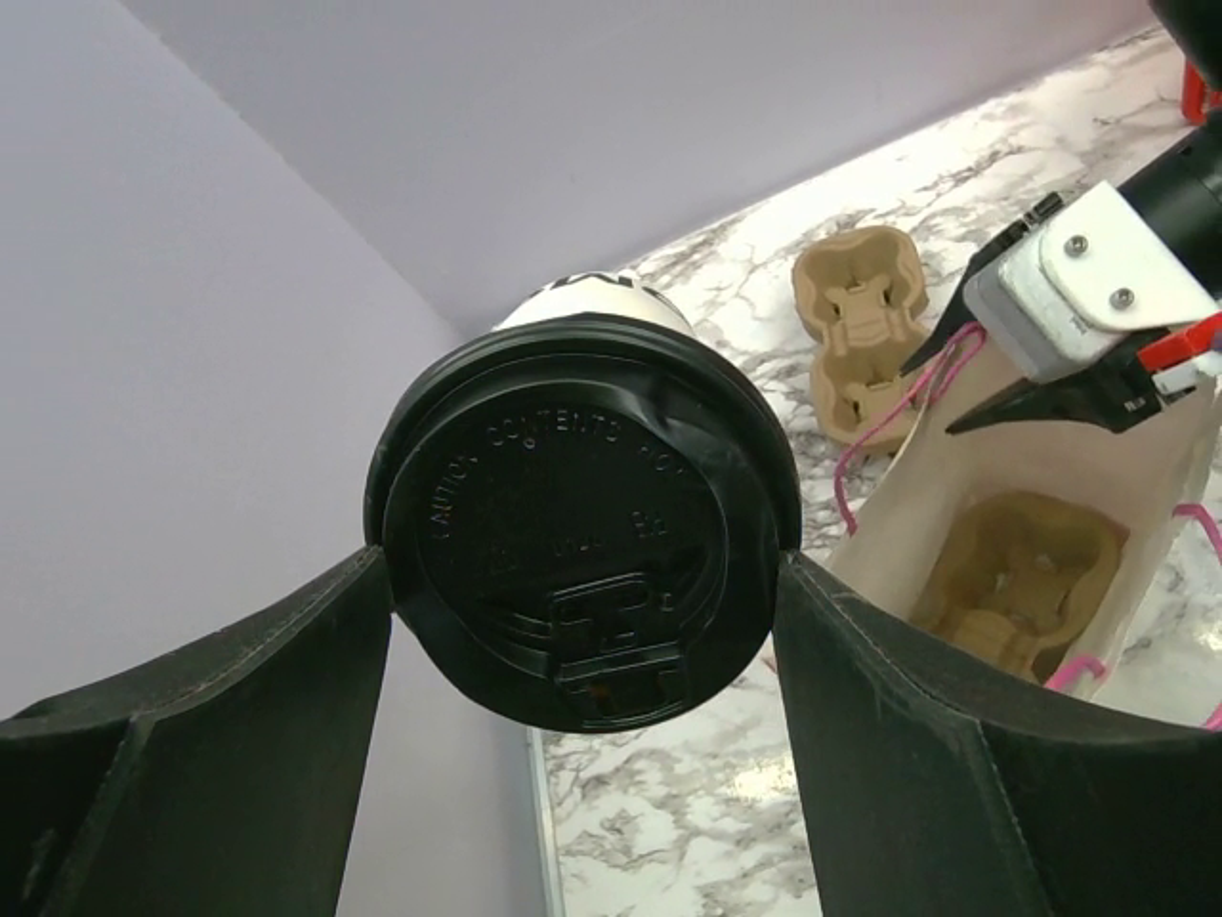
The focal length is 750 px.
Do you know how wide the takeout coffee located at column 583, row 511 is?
Approximately 8.2 cm.
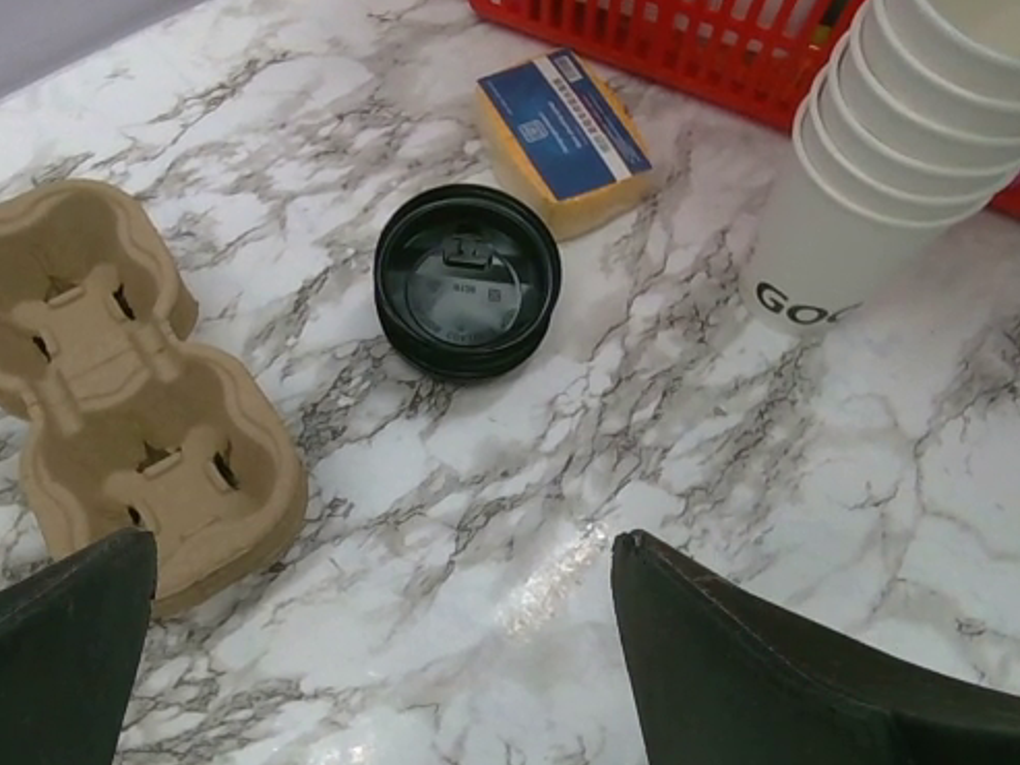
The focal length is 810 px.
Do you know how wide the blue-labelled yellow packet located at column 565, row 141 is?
Approximately 8.1 cm.
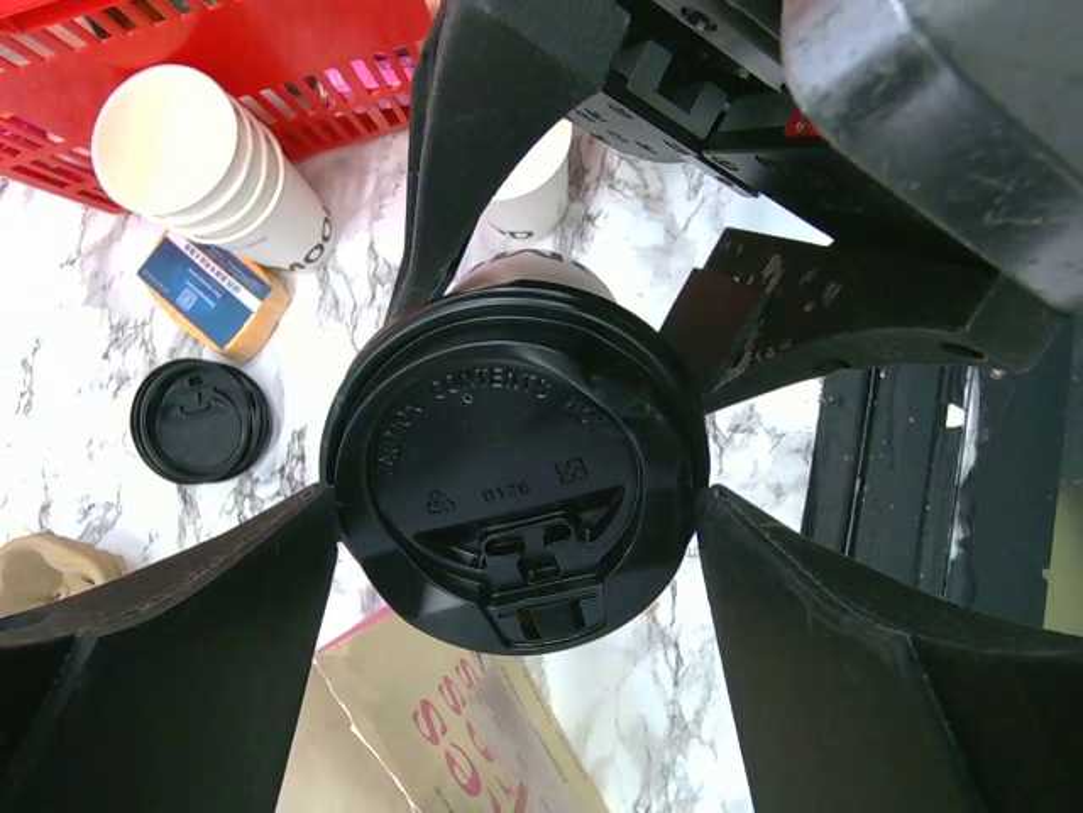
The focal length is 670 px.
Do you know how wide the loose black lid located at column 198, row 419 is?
Approximately 10.2 cm.
